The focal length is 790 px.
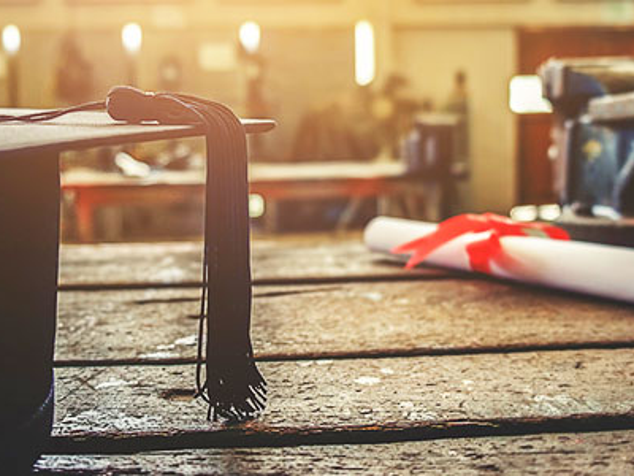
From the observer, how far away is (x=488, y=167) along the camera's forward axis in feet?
23.4

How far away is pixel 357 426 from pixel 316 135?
20.2 feet

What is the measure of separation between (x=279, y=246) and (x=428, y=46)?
5791 millimetres

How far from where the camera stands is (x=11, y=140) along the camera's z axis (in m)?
0.42

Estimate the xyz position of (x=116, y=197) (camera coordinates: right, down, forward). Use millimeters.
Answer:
(-864, -174, 3379)

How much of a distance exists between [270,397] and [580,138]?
1322 mm

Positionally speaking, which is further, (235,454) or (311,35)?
(311,35)

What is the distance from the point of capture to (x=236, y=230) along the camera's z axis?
517mm

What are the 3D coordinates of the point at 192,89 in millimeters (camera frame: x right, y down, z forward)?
(-1046, -1246, 6616)

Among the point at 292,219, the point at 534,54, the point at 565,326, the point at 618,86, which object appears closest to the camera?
the point at 565,326

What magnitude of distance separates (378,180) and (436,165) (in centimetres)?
27

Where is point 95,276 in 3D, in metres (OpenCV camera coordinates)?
(-0.32, 0.06, 1.12)

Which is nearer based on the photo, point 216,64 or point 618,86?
point 618,86

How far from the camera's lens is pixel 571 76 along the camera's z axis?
66.7 inches

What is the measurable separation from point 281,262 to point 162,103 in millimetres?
714

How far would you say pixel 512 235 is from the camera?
107 centimetres

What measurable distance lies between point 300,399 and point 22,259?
214 mm

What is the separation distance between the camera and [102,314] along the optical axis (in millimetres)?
866

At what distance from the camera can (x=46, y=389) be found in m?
0.51

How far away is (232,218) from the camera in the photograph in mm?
516

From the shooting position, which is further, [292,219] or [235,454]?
[292,219]

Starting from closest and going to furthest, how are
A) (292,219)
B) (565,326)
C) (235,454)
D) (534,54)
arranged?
(235,454), (565,326), (292,219), (534,54)

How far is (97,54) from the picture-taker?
6483mm
